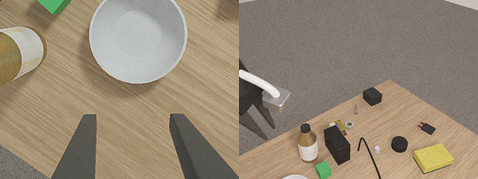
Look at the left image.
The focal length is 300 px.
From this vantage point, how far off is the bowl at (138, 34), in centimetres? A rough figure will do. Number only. 38
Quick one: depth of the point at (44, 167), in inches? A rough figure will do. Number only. 18
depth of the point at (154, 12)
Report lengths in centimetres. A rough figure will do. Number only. 37
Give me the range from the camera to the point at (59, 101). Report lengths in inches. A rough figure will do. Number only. 17
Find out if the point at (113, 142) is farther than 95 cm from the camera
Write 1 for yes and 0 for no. 0
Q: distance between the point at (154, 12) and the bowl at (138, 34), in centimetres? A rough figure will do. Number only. 3
